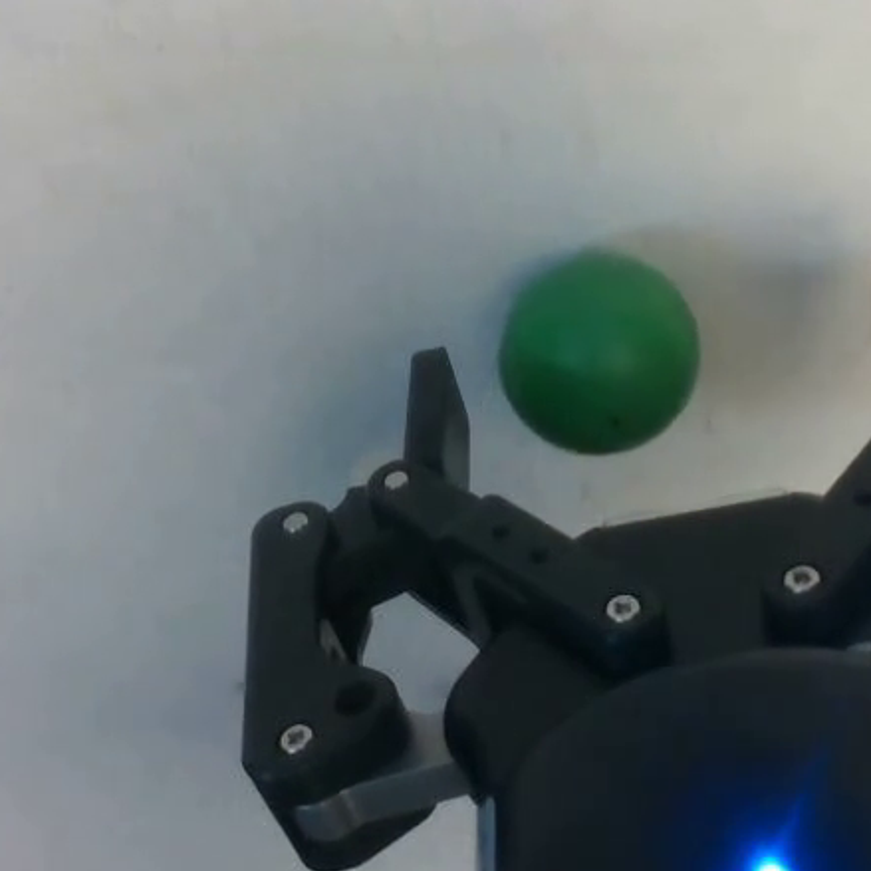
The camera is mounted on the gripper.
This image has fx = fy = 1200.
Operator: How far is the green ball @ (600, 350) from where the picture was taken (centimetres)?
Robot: Close to 24 centimetres.
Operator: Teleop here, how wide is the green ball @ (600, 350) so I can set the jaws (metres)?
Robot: Approximately 0.04 metres.
